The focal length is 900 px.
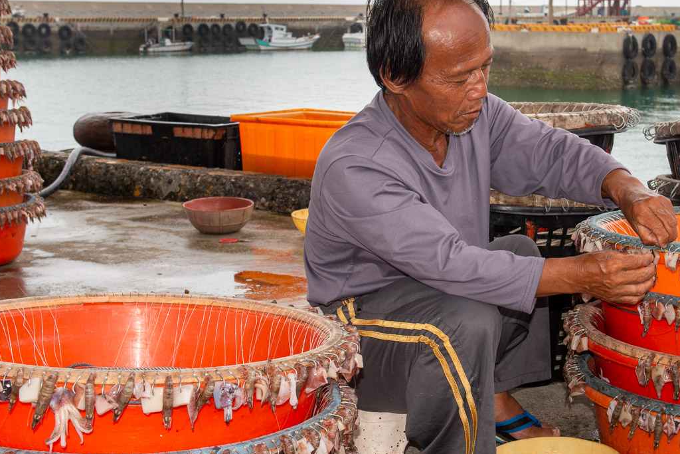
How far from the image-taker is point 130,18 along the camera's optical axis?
6702 cm

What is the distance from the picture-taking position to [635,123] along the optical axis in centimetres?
342

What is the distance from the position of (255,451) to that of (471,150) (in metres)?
1.16

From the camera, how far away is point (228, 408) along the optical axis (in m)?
1.46

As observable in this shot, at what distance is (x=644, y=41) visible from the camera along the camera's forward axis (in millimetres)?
36381

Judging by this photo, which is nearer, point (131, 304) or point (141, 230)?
point (131, 304)

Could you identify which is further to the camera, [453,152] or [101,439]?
[453,152]

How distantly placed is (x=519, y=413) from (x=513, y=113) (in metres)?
0.87

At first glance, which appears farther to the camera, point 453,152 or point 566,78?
point 566,78

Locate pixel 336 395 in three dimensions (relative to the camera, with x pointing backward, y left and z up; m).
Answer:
(-1.71, 0.01, -0.32)

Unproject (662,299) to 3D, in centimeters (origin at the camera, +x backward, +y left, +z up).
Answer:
(-204, -75, -17)

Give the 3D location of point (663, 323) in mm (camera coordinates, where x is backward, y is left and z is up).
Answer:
(-2084, -771, -229)

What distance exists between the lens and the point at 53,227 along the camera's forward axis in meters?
6.40

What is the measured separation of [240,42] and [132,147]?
203ft

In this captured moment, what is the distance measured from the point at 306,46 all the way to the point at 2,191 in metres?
71.0

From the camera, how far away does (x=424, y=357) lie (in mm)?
2050

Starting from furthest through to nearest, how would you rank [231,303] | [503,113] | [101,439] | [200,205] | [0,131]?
[200,205]
[0,131]
[503,113]
[231,303]
[101,439]

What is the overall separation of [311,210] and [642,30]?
38.5 meters

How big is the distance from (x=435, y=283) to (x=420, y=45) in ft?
1.81

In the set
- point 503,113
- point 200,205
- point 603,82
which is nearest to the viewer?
point 503,113

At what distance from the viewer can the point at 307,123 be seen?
6926 millimetres

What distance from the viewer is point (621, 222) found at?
2.43 meters

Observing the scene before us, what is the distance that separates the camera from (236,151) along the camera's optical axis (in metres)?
7.61
